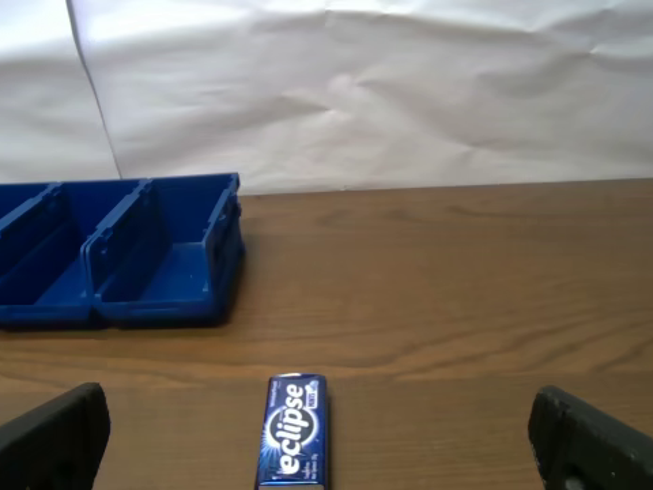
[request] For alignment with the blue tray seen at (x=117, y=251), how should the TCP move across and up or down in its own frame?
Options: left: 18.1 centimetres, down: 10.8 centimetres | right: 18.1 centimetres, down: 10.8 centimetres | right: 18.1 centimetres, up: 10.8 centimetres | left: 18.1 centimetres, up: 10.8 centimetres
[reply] left: 18.1 centimetres, down: 10.8 centimetres
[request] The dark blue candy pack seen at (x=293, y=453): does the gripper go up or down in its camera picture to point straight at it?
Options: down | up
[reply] down
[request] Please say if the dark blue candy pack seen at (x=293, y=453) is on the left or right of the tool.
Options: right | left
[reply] left
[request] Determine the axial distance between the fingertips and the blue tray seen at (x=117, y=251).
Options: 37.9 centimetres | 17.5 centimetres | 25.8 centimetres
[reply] 25.8 centimetres
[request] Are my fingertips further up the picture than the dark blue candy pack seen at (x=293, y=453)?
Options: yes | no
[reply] yes
